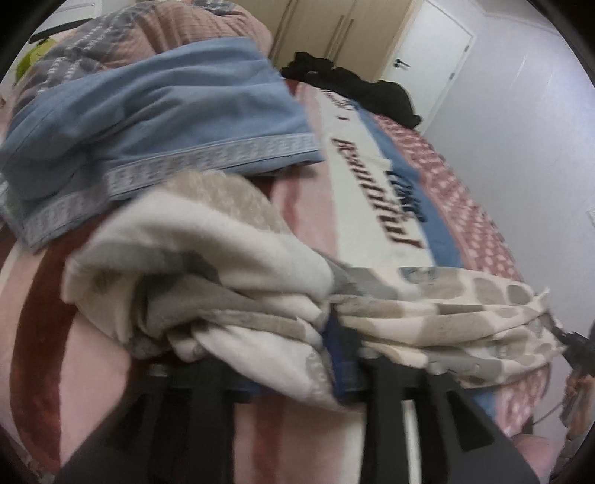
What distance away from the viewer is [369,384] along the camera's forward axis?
67 millimetres

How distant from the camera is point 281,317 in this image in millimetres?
88

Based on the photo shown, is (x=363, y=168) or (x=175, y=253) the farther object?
(x=363, y=168)

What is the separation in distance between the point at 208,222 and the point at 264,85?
9.42 inches

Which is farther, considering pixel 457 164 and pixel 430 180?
pixel 457 164

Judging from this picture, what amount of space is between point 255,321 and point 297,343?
0.020 m

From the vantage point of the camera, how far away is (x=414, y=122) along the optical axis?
2.615 ft

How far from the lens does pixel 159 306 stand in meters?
0.083

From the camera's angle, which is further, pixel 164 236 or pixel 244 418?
pixel 244 418

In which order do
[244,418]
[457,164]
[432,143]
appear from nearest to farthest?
[244,418] → [457,164] → [432,143]

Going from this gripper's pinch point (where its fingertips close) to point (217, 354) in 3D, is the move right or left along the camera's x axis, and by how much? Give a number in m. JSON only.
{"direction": "left", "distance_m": 0.030}

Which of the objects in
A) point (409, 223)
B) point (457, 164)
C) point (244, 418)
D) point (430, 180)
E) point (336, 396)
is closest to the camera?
point (336, 396)

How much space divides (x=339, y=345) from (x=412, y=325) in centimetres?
9.2

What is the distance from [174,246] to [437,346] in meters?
0.195

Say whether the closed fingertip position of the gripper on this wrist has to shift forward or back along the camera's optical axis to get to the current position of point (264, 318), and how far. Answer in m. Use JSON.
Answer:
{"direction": "back", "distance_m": 0.046}

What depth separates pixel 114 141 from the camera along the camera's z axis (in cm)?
13.8

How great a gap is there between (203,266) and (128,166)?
151 millimetres

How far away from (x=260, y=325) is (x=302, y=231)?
0.147 m

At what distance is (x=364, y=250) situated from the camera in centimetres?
23.3

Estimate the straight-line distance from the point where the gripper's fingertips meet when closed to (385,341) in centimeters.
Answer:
6.8

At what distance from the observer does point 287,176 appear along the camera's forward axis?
0.273m

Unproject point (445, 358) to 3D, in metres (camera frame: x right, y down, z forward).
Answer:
(0.126, 0.091, 0.145)

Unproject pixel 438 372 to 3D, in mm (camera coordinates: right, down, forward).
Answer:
(52, 45, 63)

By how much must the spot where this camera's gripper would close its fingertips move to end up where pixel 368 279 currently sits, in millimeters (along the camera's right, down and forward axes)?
(68, -8, 74)

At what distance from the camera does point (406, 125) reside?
2.622 feet

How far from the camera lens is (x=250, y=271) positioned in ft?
0.277

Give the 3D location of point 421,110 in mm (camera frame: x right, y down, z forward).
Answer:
(1556, -1735, 2110)
